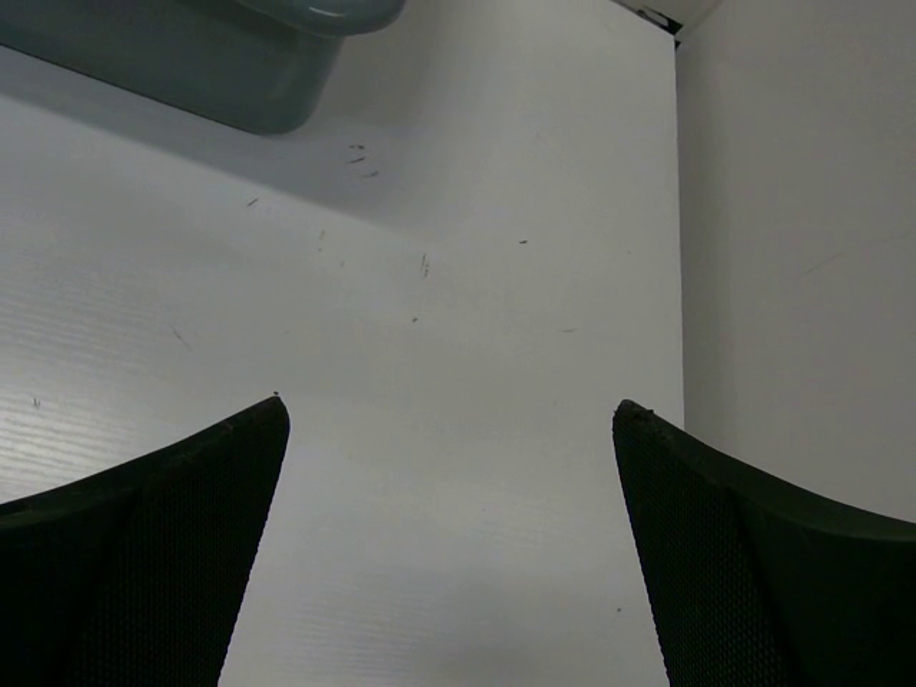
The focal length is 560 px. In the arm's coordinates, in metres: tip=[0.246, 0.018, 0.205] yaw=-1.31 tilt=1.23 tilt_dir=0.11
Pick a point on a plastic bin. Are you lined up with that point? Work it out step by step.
Plastic bin: pixel (239, 63)
Going straight down, the gripper lands at: (329, 474)
Error right in the picture ≈ -0.076 m
Error up in the picture ≈ 0.208 m
Picture right, in the arm's axes = (cos(yaw), sin(yaw)) = (cos(-1.31), sin(-1.31)) = (0.258, -0.966)
Picture up, in the arm's axes = (-sin(yaw), cos(yaw)) = (0.966, 0.258)
Move = error right × picture right + error up × picture up = -0.076 × (0.258, -0.966) + 0.208 × (0.966, 0.258) = (0.181, 0.127) m
Goal = tip + move = (0.246, 0.018) + (0.181, 0.127) = (0.427, 0.145) m
Length of the move = √(0.181² + 0.127²) = 0.221 m
Lined up (within 0.02 m)? 0.221 ≥ 0.02, so no
